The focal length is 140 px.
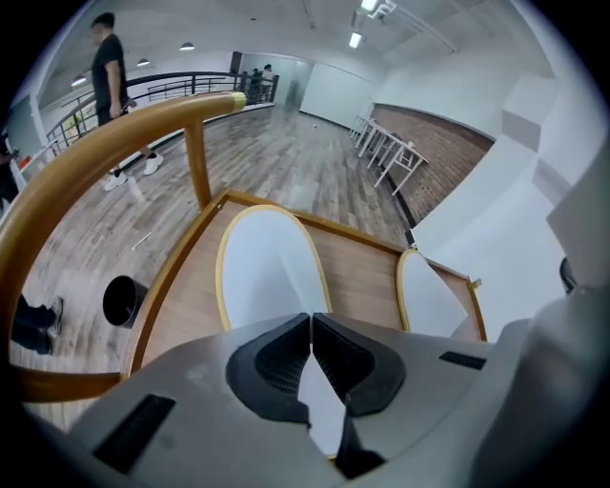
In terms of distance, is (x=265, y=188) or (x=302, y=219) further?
(x=265, y=188)

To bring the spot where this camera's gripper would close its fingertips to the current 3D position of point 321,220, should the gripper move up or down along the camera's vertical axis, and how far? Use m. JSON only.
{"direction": "up", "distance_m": 0.088}

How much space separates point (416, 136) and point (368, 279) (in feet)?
9.84

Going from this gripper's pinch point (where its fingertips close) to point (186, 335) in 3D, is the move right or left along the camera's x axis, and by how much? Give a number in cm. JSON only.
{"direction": "left", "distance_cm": 11.7}

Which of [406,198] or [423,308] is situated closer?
[423,308]

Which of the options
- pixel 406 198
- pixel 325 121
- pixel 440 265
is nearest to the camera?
pixel 440 265

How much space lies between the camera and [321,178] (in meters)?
1.65

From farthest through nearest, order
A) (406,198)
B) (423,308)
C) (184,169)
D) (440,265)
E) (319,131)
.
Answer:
(319,131) > (406,198) > (184,169) > (440,265) > (423,308)

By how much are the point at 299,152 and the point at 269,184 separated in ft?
3.51

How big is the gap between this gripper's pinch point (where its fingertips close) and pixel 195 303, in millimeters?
115

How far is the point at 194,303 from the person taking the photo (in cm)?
11.1

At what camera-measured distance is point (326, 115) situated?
13.541 feet

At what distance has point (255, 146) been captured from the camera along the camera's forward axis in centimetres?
173.0

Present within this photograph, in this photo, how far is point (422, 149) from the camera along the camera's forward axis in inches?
64.04

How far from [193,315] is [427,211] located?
2.14 meters

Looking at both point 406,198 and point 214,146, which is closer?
point 214,146

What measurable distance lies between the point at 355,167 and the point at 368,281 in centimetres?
257.9

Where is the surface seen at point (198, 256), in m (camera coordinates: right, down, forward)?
(-0.120, 0.014, 0.136)

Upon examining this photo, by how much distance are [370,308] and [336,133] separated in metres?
4.70

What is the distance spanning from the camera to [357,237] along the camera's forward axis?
0.727ft

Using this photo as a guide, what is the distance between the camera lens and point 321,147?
236.3cm

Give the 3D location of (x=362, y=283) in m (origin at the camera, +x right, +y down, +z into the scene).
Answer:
(0.075, 0.054, 0.187)

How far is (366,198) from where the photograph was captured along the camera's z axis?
5.575 ft

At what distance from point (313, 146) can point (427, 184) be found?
192.3 cm

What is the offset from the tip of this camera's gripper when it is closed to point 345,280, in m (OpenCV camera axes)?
(0.040, -0.006, 0.071)

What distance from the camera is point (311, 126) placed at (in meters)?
3.21

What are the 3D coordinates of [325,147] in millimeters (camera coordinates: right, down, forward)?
(327, -1830, 2420)
